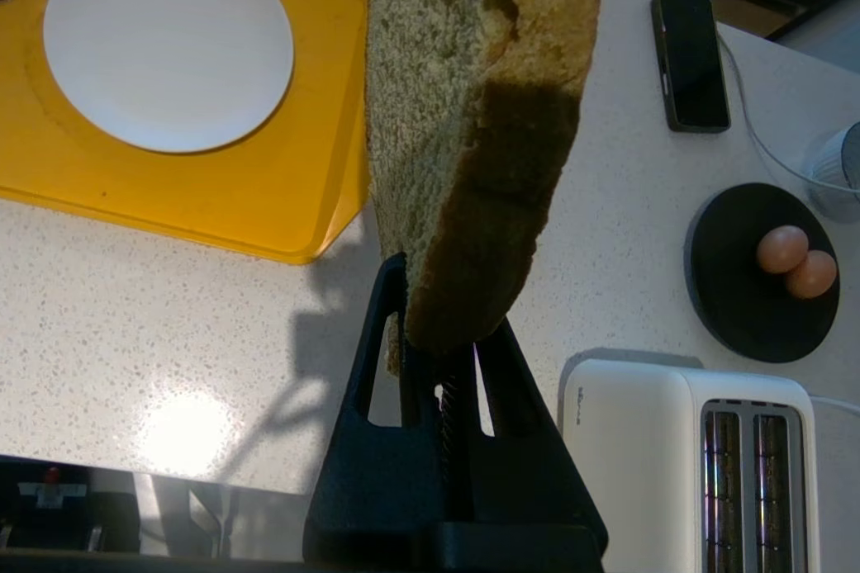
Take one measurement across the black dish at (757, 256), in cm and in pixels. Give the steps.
Physical size ≈ 19.0 cm
Opposite edges: (743, 183), (779, 362)
Size in pixels = √((779 − 743)² + (362 − 183)²) = 183 px
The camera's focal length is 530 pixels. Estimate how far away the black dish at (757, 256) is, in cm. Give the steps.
Depth = focal length × physical size ÷ size in pixels = 530 × 19.0 ÷ 183 = 55.0 cm
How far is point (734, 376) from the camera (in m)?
0.383
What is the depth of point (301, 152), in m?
0.473
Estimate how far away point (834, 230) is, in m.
0.607
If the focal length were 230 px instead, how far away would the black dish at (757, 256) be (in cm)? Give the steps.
Depth = focal length × physical size ÷ size in pixels = 230 × 19.0 ÷ 183 = 23.9 cm
